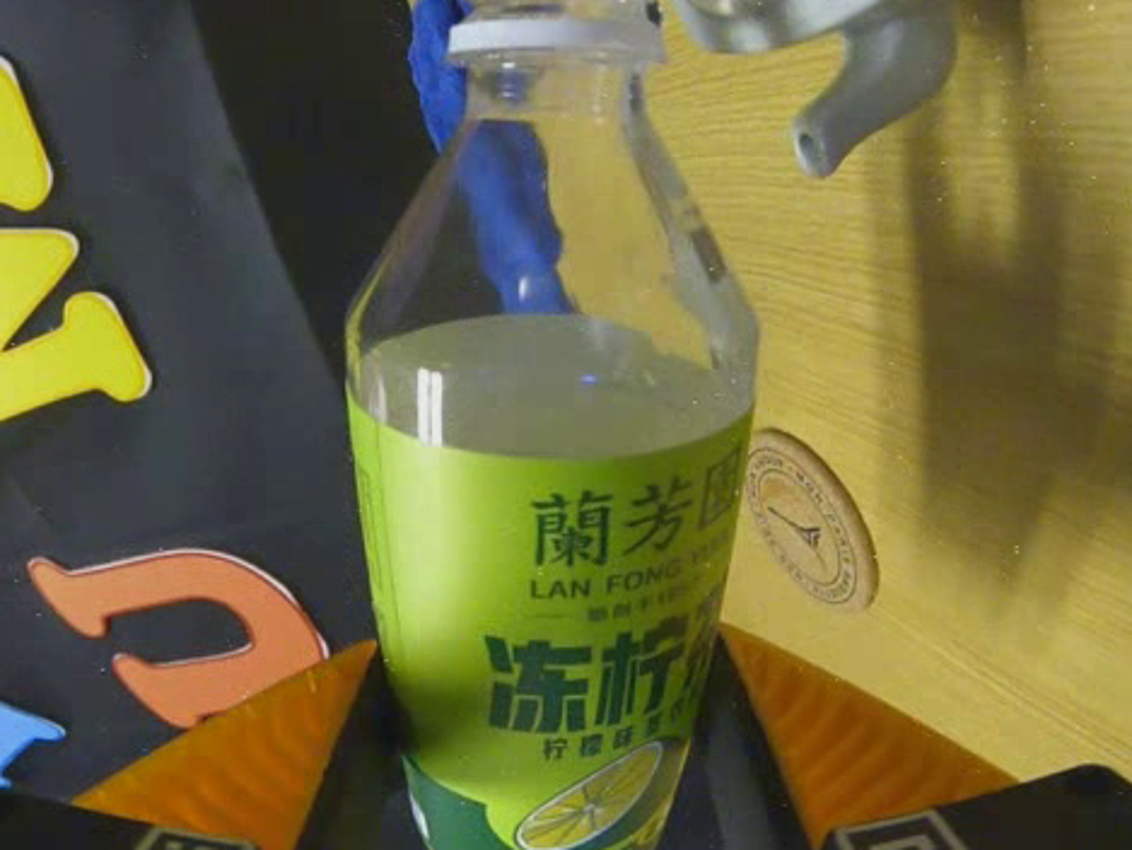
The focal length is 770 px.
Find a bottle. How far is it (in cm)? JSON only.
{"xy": [551, 339], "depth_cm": 9.3}
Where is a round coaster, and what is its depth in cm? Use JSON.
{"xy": [797, 508], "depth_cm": 31.7}
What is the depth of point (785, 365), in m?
0.284
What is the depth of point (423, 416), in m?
0.094
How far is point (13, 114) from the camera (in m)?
0.491
